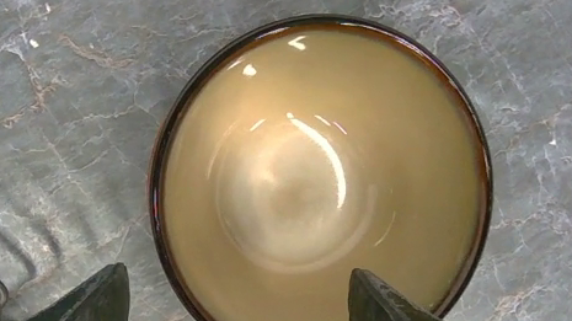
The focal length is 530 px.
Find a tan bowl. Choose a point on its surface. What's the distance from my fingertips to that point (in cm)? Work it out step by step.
Where the fingertips would meet: pixel (240, 284), depth: about 14.9 cm
Tan bowl: pixel (320, 180), depth: about 21.5 cm
Ahead = object depth - fingertip depth = 21.5 - 14.9 = 6.6 cm
Right of the fingertips: about 3.1 cm
Down from the fingertips: about -3.4 cm
Total distance = sqrt(ahead^2 + right^2 + down^2) = sqrt(6.6^2 + 3.1^2 + (-3.4)^2) = 8.0 cm
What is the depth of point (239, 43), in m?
0.158
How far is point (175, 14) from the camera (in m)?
0.228
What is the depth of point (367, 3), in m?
0.238
